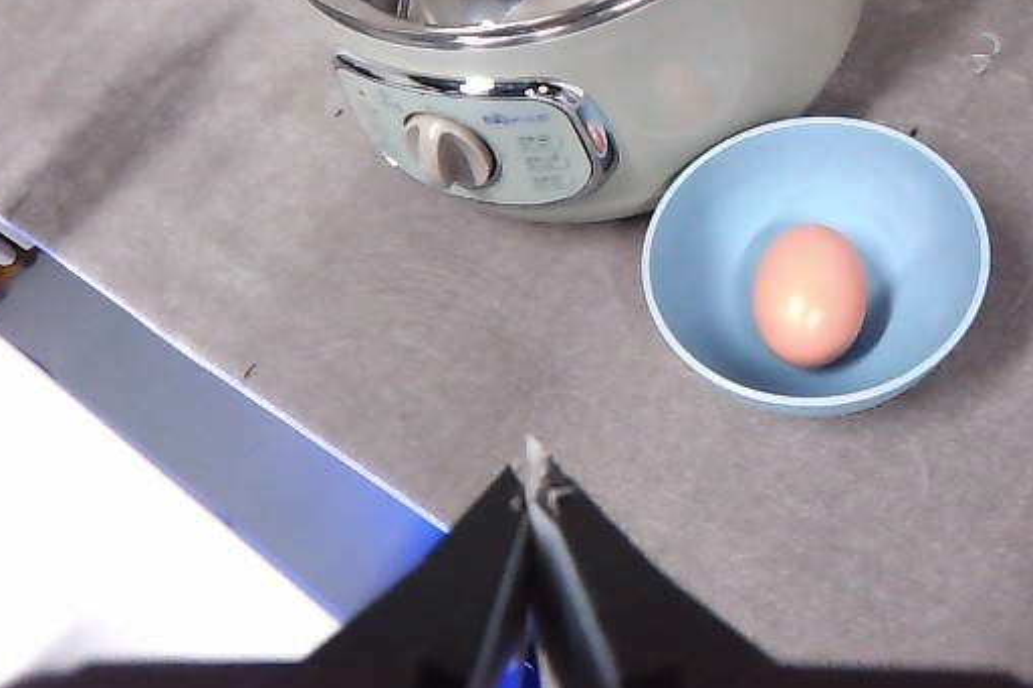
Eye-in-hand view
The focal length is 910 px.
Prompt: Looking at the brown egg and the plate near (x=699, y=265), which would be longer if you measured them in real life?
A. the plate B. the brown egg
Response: A

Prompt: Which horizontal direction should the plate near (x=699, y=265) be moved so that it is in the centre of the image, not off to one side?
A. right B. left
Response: B

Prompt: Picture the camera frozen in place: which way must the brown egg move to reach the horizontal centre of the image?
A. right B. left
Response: B

